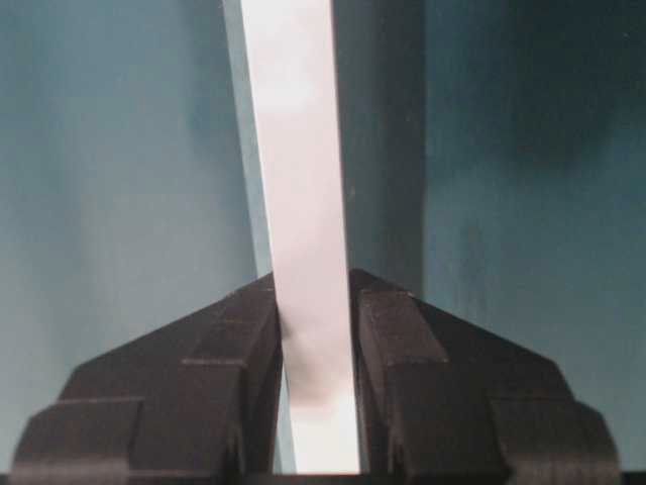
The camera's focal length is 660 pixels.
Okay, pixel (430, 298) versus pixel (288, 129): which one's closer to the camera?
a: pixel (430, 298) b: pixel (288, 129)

b

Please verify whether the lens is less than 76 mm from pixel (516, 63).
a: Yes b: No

b

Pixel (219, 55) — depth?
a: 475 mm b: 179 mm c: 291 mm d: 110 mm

b

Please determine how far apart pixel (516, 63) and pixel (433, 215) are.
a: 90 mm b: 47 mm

b

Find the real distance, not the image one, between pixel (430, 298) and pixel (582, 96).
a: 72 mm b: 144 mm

a

